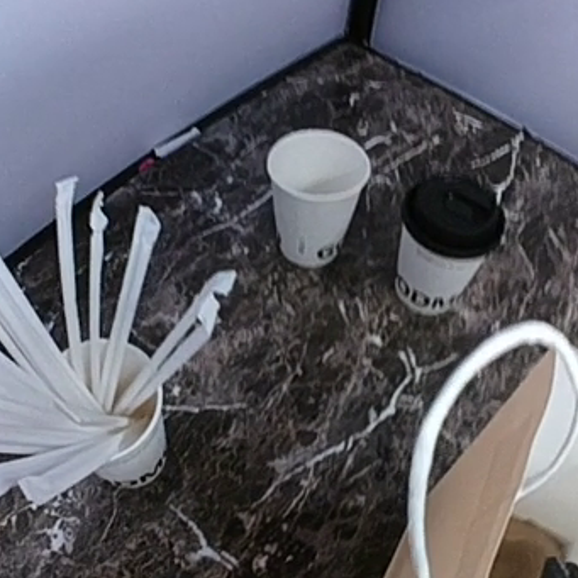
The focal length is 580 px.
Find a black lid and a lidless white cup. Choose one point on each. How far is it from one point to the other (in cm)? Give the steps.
Black lid: pixel (451, 214), depth ≈ 46.6 cm
Lidless white cup: pixel (321, 170), depth ≈ 51.5 cm
Offset across the image ≈ 11.8 cm
Depth offset = 51.5 − 46.6 = 4.9 cm
Distance = √(offset across the image² + depth offset²) = √(11.8² + 4.9²) = 12.8 cm
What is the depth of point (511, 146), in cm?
72.4
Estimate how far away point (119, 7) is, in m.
0.491
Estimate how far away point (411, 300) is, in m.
0.546
